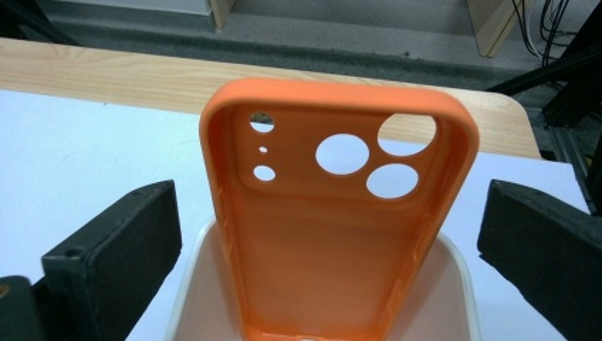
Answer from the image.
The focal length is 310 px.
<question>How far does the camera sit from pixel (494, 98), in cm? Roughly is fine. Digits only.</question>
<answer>31</answer>
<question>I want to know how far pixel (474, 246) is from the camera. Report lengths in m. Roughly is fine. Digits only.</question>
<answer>0.21</answer>
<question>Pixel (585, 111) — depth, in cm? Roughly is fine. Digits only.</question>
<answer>103</answer>
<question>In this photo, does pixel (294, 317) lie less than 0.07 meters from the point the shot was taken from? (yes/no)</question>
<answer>no</answer>
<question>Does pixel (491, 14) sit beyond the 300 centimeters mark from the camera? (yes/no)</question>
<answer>no</answer>
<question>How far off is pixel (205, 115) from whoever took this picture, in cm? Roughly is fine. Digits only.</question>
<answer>7</answer>
